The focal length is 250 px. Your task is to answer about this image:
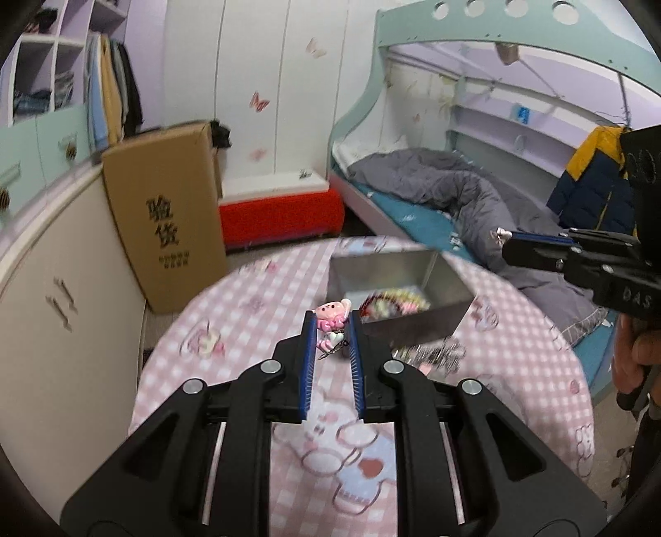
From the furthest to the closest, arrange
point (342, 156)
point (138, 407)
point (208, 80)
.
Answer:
point (342, 156)
point (208, 80)
point (138, 407)

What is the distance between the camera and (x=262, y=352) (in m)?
0.25

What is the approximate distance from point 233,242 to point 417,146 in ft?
5.38

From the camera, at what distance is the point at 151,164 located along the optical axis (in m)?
0.70

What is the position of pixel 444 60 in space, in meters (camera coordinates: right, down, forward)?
(0.915, -1.586, 1.477)

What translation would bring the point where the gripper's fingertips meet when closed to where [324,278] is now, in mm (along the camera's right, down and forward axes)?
(-10, -3, 218)

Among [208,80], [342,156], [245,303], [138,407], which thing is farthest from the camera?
[342,156]

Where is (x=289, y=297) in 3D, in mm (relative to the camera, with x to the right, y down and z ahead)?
(-53, 53, 315)

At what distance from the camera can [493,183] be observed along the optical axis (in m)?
1.26

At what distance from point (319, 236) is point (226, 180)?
2.370 feet

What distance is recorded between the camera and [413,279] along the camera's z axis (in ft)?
1.10

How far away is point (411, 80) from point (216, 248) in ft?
5.92

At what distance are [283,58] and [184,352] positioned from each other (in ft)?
5.38

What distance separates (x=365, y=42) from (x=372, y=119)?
1.984 feet

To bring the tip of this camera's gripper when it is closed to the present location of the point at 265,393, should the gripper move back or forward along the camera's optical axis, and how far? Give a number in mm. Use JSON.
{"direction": "back", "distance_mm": 62}

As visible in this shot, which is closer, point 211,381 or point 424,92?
point 211,381

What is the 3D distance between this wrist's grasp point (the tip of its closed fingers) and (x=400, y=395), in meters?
0.07

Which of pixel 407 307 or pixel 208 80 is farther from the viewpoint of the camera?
pixel 208 80

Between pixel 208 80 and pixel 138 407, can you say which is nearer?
pixel 138 407

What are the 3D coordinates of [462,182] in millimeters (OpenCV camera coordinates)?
(629, -352, 1088)

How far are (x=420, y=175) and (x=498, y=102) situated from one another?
1086 mm

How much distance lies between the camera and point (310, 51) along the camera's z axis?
122.7 cm

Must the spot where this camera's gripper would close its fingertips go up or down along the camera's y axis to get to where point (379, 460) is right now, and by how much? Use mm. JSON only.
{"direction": "down", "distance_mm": 140}

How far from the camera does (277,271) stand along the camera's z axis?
0.35 metres

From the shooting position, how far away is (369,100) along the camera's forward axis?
155.7 centimetres

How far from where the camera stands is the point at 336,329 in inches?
5.00

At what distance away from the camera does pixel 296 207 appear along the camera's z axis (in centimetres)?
145.8
